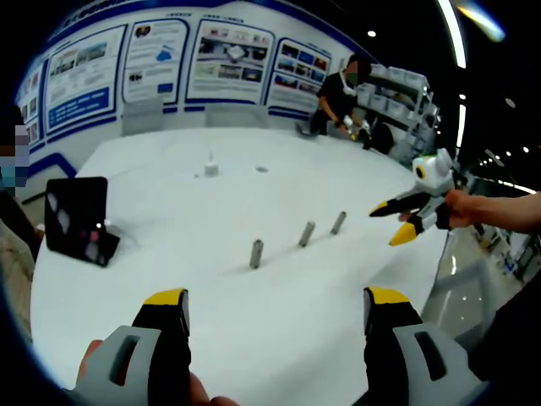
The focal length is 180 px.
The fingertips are 0.13 m off the table.
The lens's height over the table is 0.24 m.
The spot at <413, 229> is 0.13 m above the table.
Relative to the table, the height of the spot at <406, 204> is 0.14 m.
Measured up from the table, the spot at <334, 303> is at 0.00 m.
